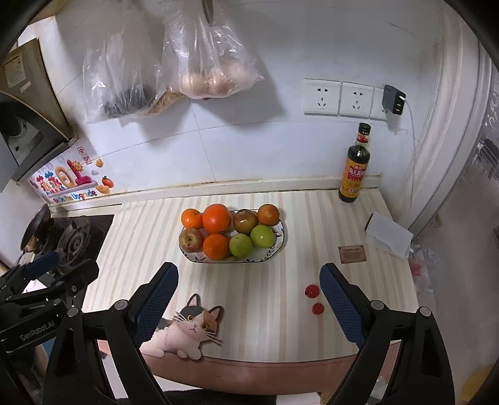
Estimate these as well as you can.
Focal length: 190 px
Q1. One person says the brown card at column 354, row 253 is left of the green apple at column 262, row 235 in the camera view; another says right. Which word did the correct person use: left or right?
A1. Right

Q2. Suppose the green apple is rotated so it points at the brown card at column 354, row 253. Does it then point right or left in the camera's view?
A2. Right

